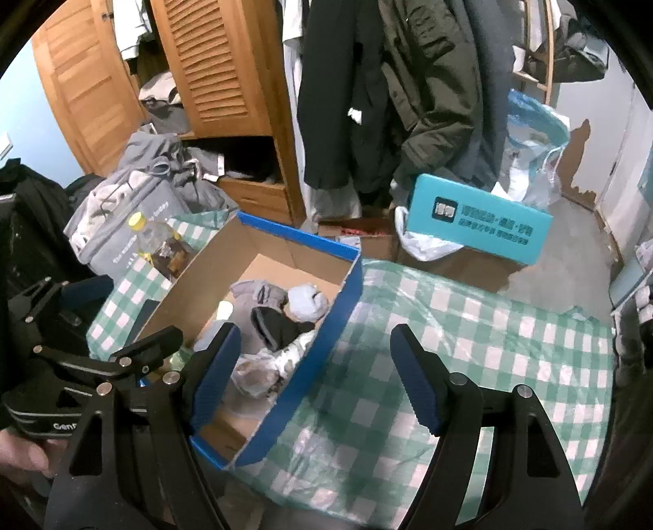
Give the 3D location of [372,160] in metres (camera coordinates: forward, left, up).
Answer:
(0.544, -0.132, 0.241)

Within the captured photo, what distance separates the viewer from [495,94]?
293mm

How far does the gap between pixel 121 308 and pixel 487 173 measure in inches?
34.21

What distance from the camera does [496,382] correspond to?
11.22 inches

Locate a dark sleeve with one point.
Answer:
(33, 228)

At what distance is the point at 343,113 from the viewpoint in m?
0.493

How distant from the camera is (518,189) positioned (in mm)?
406

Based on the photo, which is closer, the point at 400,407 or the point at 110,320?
the point at 400,407

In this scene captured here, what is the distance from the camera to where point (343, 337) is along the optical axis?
0.357 m

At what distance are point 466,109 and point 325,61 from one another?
0.994 ft

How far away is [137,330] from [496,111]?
0.830m

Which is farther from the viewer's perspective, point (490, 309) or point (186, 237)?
point (186, 237)

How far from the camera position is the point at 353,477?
0.767 ft

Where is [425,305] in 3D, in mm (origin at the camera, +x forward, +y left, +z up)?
(372, -175, -67)

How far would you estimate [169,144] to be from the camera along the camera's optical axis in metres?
0.742

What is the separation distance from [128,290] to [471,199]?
79.4 cm

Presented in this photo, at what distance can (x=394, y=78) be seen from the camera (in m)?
0.434

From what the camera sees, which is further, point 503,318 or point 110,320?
point 110,320
